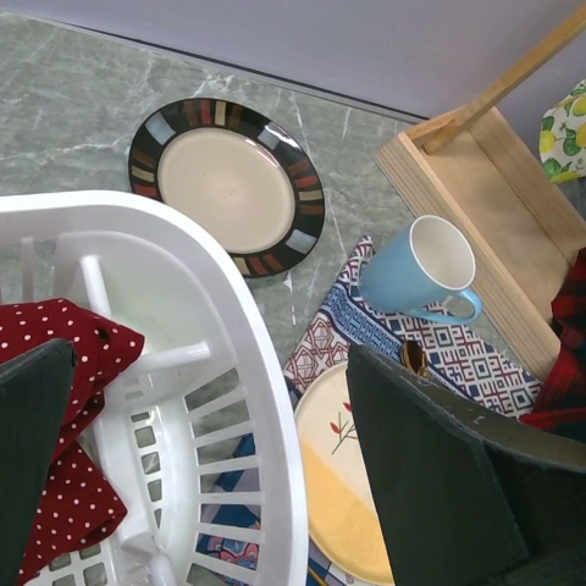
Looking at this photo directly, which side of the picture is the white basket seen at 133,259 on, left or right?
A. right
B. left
B. left
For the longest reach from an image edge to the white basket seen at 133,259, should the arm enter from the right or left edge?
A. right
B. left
A. right
